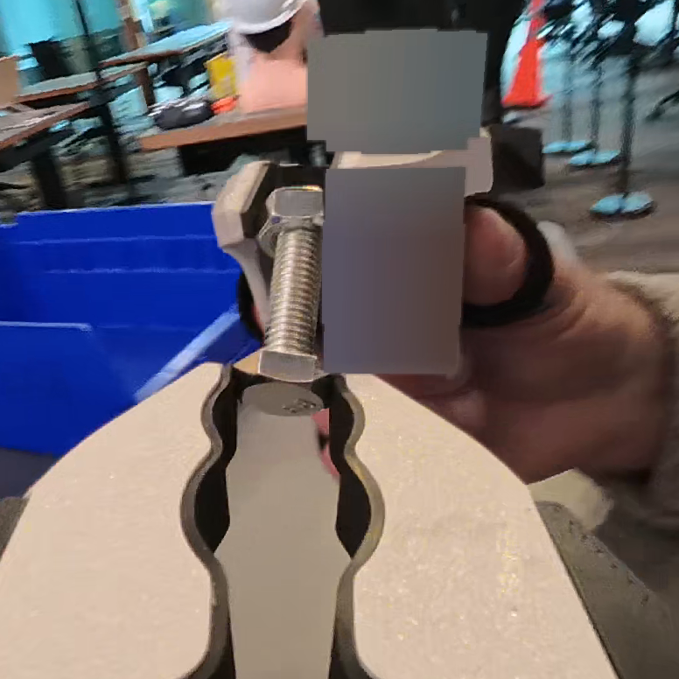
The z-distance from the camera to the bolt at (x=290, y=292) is 0.132 m.
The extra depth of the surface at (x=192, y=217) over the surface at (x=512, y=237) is 0.370 m.
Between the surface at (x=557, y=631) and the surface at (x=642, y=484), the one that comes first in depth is the surface at (x=557, y=631).
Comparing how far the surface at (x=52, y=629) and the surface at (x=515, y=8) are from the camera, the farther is the surface at (x=515, y=8).
